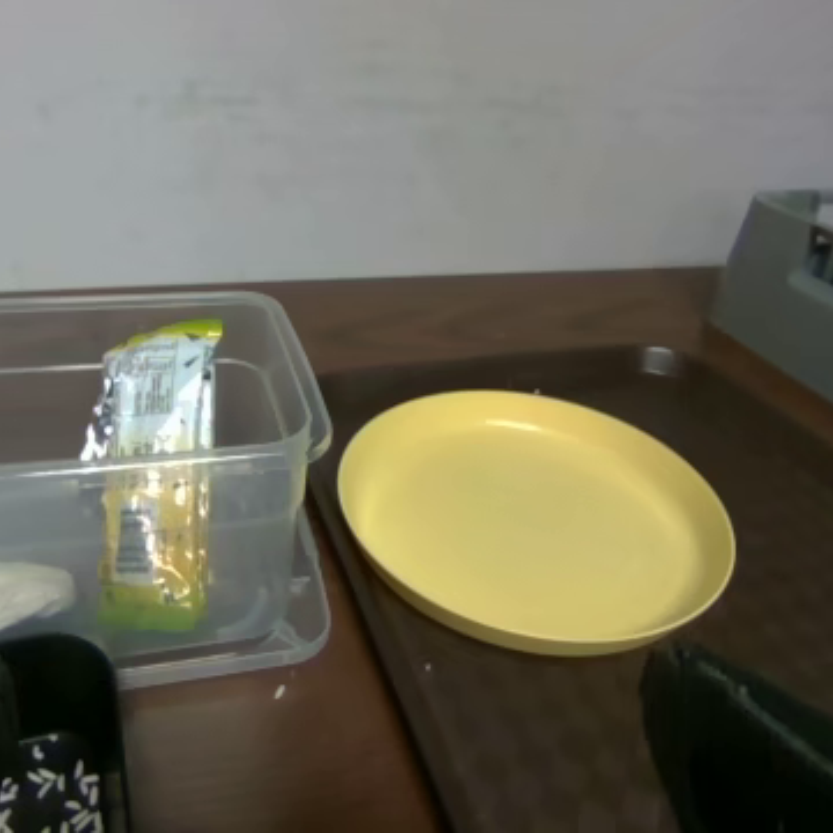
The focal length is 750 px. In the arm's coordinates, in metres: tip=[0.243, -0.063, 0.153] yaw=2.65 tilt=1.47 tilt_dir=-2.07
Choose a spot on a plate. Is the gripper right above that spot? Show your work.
Plate: pixel (542, 528)
Where the gripper would land: below the image
Error right in the image ≈ 0.119 m
Error up in the image ≈ 0.219 m
Image right, in the arm's axes = (cos(yaw), sin(yaw)) = (cos(2.65), sin(2.65)) = (-0.882, 0.472)
Image up, in the arm's axes = (-sin(yaw), cos(yaw)) = (-0.472, -0.882)
Move = error right * image right + error up * image up = 0.119 * (-0.882, 0.472) + 0.219 * (-0.472, -0.882) = (-0.208, -0.137) m
Target = tip + move = (0.243, -0.063) + (-0.208, -0.137) = (0.035, -0.200) m
Distance to move = sqrt((-0.208)^2 + (-0.137)^2) = 0.249 m
Lined up (within 0.02 m)? 0.249 >= 0.02, so no
